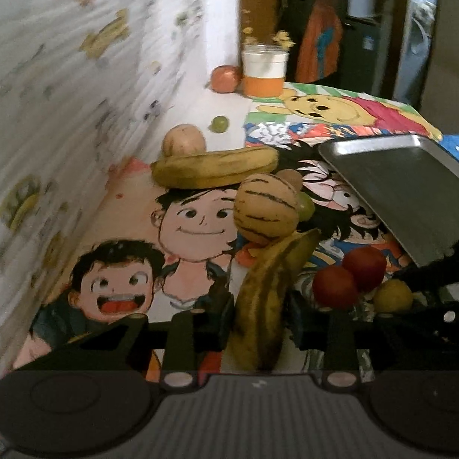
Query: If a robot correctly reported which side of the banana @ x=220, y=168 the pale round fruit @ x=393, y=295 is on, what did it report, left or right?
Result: right
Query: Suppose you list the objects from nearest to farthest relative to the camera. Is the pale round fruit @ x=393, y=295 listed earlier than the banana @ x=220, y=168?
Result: yes
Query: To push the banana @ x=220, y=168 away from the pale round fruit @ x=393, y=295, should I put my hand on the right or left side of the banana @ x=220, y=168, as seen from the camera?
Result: right
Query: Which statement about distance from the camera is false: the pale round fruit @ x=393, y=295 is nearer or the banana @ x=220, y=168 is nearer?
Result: the banana is nearer
